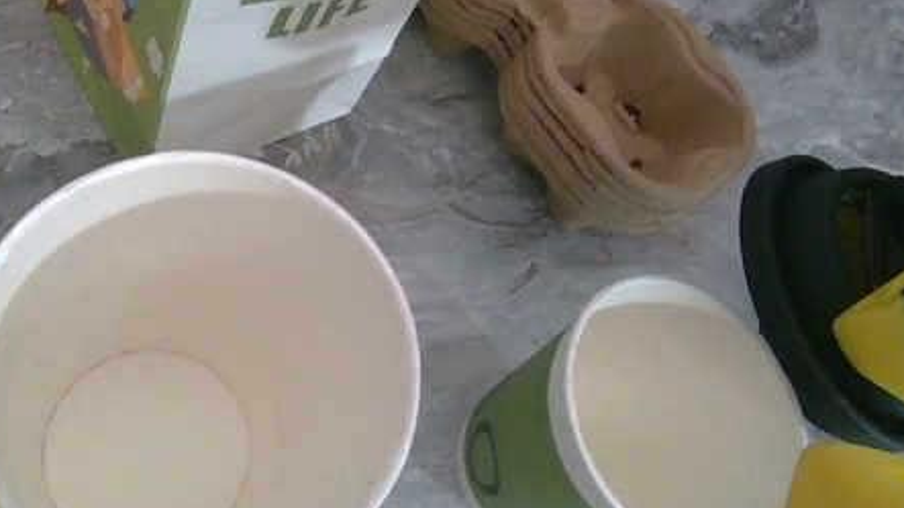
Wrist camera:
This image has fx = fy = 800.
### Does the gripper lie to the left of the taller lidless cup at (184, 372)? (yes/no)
no

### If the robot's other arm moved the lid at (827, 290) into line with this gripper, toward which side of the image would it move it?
left

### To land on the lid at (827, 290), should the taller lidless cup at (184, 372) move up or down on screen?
up

